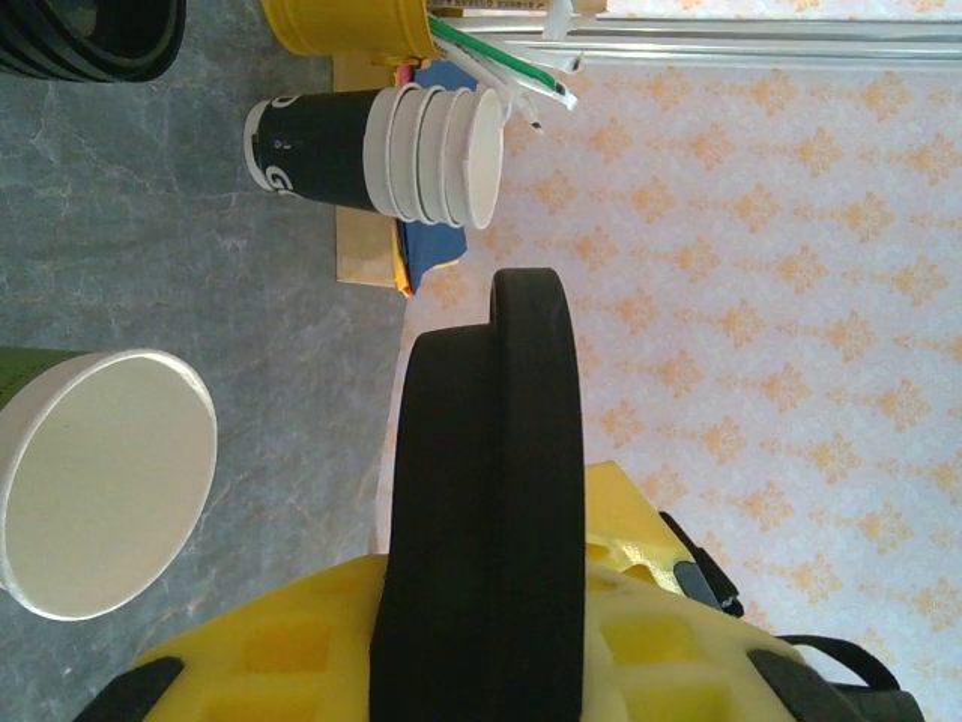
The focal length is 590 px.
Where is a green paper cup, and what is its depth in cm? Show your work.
Location: (108, 435)
Edges: (108, 352), (108, 609)
Size in the image = 609 - 352 = 257 px
Physical size ≈ 8.5 cm
Depth = focal length * physical size / size in the image = 590 * 8.5 / 257 = 19.5 cm
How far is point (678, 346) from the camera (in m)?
0.724
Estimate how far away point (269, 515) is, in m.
0.496
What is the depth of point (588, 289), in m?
0.751
